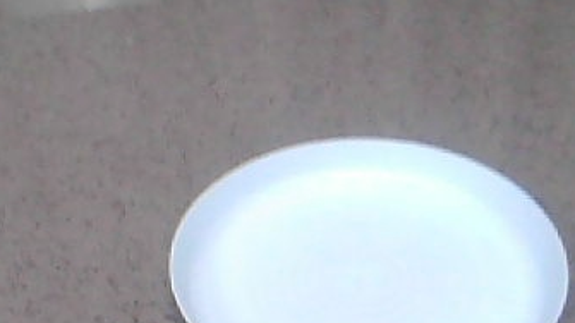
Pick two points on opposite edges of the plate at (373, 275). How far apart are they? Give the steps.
True span ≈ 18.0 cm
Opposite edges: (170, 276), (567, 276)
Span in the image = 567 - 170 = 397 px
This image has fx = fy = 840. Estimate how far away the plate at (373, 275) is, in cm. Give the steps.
Distance from the camera = focal length * true span / span in the image = 840 * 18.0 / 397 = 38.1 cm
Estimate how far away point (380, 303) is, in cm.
40.1
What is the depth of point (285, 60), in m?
0.570
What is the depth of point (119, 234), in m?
0.451
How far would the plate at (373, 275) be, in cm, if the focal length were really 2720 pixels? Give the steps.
Distance from the camera = focal length * true span / span in the image = 2720 * 18.0 / 397 = 123.3 cm
